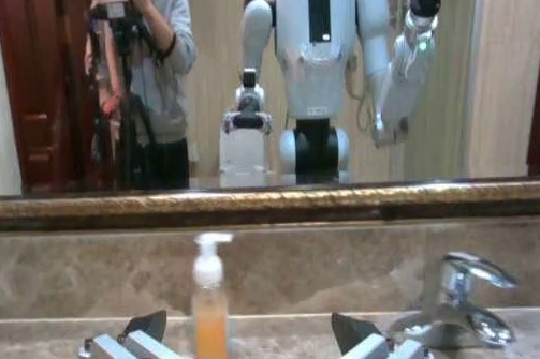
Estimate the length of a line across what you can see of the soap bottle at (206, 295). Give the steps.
Real span ≈ 3.8 cm
Edge pixels: (193, 295), (225, 296)
Span in the image = sqrt((225 - 193)^2 + (296 - 295)^2) = 32 px
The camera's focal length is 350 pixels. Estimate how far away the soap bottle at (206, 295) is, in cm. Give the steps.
Depth = focal length * real span / span in the image = 350 * 3.8 / 32 = 41.6 cm
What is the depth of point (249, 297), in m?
0.503
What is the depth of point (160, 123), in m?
1.244
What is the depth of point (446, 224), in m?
0.470
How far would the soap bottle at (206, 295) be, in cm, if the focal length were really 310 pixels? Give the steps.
Depth = focal length * real span / span in the image = 310 * 3.8 / 32 = 36.8 cm
